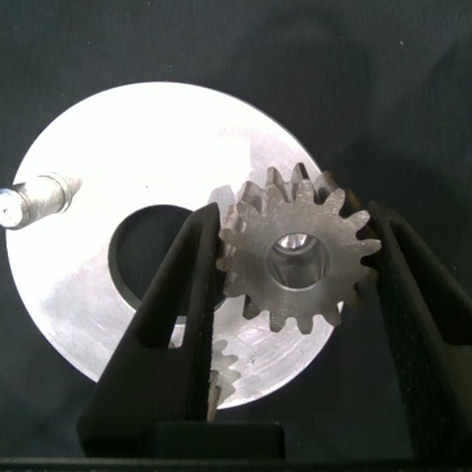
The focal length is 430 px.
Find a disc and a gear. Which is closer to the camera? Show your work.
Disc: at (160, 143), depth ≈ 15.1 cm
Gear: at (274, 270), depth ≈ 10.8 cm
Compare the depths: 10.8 < 15.1
Closer: gear
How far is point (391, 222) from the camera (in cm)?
10.6
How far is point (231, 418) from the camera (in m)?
0.195
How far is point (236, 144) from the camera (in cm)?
14.7
